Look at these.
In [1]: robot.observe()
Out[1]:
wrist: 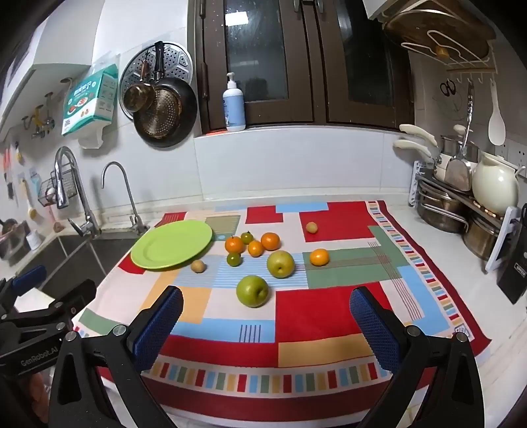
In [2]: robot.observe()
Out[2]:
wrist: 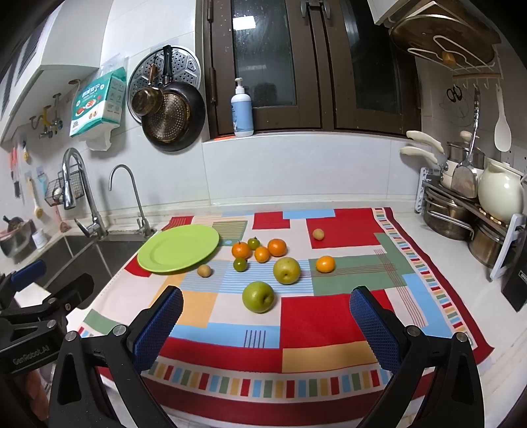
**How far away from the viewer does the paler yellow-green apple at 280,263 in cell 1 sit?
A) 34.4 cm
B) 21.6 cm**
A

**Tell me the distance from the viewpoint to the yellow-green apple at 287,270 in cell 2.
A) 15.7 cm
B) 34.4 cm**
B

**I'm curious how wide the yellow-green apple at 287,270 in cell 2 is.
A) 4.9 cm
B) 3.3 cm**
A

